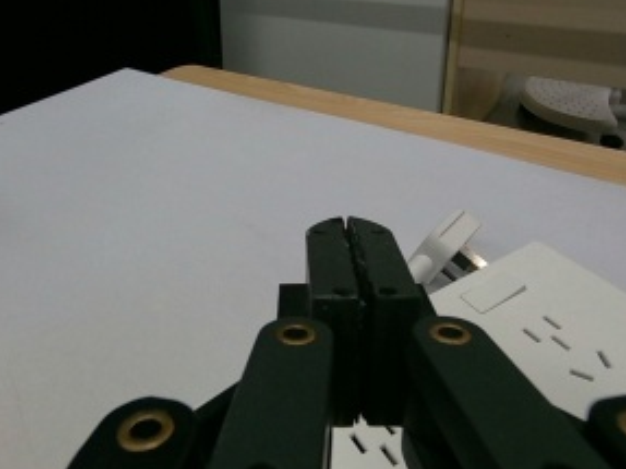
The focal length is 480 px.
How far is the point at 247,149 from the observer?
408mm

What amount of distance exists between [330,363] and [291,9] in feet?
5.494

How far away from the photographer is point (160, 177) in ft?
1.242

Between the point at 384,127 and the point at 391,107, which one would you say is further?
the point at 391,107

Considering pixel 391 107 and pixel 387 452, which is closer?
pixel 387 452

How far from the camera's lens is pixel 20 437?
0.202m

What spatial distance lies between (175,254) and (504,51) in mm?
1283

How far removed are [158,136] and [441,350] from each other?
1.397 ft

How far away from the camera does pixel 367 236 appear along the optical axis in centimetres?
9.5

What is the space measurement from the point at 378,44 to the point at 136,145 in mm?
1197

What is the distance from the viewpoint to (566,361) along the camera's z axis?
187 millimetres

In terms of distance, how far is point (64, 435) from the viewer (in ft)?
0.664

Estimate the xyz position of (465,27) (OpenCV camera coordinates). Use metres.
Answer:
(0.429, -0.583, 1.325)

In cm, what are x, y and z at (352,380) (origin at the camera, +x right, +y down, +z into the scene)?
(0.6, 2.4, 7.9)

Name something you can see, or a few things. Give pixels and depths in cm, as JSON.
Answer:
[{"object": "plug", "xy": [448, 241], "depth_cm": 23.8}]

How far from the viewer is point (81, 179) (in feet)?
1.265

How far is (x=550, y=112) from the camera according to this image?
5.247 feet

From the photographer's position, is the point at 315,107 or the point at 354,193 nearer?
the point at 354,193
